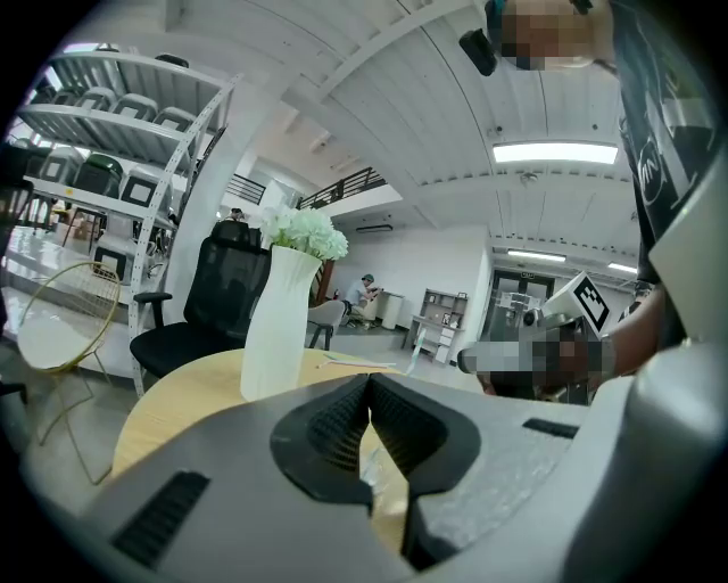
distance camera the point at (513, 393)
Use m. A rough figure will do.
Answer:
It's 0.14 m away.
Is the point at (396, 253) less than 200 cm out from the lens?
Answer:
No.
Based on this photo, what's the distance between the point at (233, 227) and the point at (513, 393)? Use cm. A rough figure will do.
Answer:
Roughly 132 cm.
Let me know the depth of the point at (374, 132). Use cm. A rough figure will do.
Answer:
Close to 172 cm.
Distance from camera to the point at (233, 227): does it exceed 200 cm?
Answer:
No.
